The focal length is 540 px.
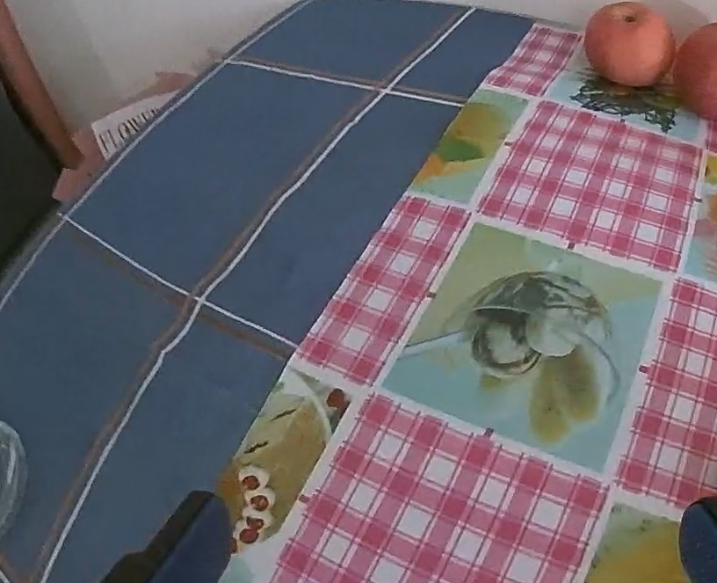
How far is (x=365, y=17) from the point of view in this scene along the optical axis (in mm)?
501

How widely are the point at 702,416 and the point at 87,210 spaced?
45.3 cm

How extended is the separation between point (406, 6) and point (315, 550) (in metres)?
0.50

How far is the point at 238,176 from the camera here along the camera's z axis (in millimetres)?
381

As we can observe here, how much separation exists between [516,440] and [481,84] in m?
0.27

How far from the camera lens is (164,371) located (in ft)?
0.97

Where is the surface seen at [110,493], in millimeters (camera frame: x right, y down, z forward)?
(-139, 104, 257)

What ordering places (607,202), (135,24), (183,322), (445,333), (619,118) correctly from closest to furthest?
(445,333) → (607,202) → (183,322) → (619,118) → (135,24)

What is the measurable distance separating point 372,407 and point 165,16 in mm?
754

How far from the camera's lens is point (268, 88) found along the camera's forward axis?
0.45 meters

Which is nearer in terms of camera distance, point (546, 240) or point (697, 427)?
point (697, 427)

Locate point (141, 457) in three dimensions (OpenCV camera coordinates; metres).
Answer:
(-0.120, 0.086, 0.266)

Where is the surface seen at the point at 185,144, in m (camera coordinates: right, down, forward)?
(-0.147, -0.123, 0.425)

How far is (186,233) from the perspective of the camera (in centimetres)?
35.8

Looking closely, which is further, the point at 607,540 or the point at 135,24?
the point at 135,24

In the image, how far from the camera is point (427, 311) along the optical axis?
0.28 meters

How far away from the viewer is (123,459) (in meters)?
0.27

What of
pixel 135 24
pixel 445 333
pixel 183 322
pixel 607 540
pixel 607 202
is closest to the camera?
pixel 607 540

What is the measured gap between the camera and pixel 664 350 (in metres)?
0.23

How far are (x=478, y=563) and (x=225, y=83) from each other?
451 mm

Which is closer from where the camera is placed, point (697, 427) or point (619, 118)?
point (697, 427)

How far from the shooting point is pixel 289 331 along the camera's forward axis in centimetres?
29.0

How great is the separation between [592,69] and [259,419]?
1.175 ft
